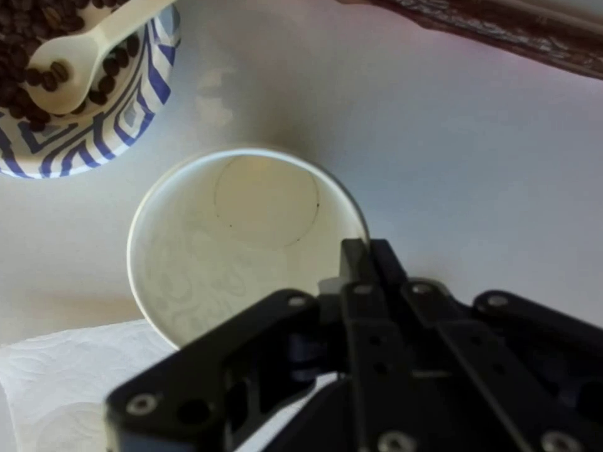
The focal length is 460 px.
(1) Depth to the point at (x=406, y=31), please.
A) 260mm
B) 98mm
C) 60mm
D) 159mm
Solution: A)
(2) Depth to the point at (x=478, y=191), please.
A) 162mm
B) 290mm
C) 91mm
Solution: B)
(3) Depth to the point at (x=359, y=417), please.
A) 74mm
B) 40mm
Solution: A)
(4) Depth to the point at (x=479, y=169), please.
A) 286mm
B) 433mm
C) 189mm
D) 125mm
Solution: A)
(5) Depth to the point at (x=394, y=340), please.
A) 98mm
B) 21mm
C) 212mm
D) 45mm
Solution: A)
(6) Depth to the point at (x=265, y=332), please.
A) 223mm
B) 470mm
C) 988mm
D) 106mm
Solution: D)
